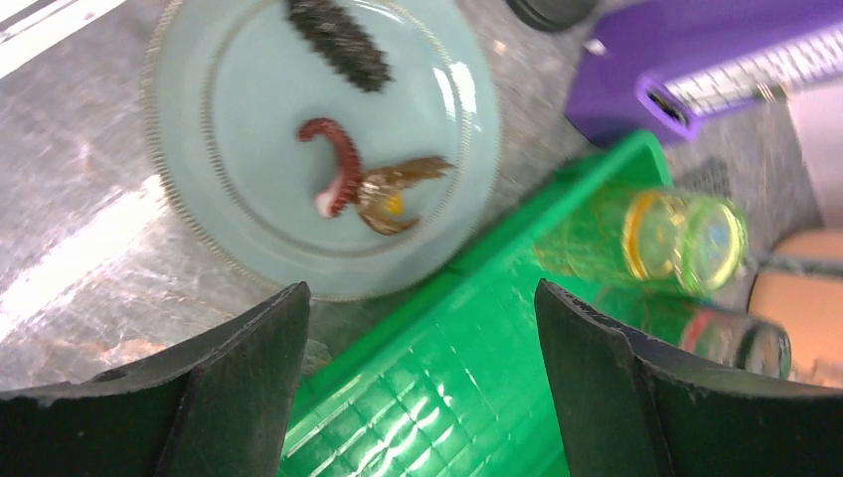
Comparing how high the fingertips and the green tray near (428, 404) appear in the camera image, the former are higher.
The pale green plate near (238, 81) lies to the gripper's left.
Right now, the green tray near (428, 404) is 208 millimeters from the gripper tips.
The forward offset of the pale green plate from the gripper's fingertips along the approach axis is 147 millimeters.
